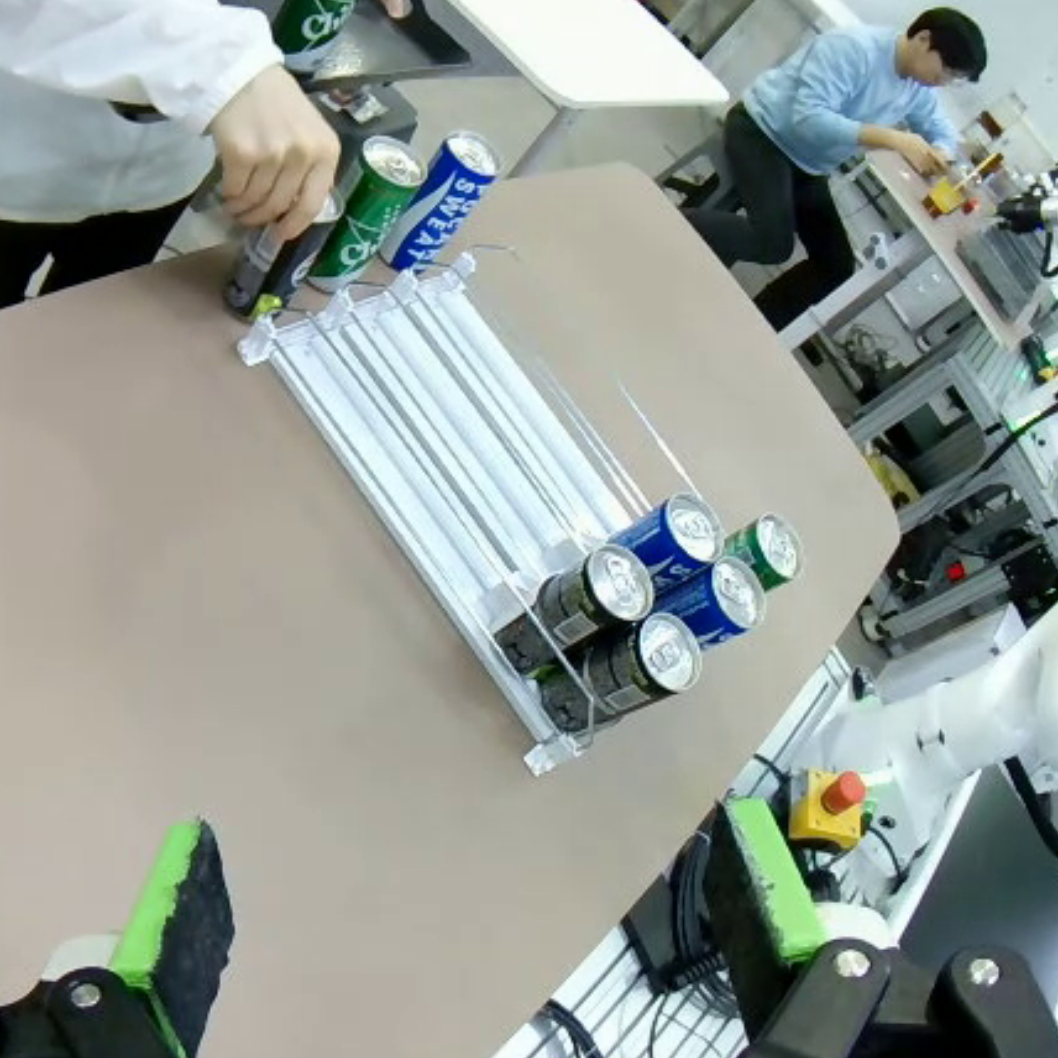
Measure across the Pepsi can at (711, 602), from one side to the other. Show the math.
Physical size ≈ 4.6 cm
Edge pixels: (697, 577), (731, 637)
Apparent size = √((731 - 697)² + (637 - 577)²) = 69 px
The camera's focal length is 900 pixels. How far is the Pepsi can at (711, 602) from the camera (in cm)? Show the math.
Distance = focal length × physical size / apparent size = 900 × 4.6 / 69 = 60.0 cm
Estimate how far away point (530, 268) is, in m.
0.847
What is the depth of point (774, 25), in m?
3.087
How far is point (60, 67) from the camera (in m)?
0.508
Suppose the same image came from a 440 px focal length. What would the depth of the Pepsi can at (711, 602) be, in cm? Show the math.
Distance = focal length × physical size / apparent size = 440 × 4.6 / 69 = 29.3 cm
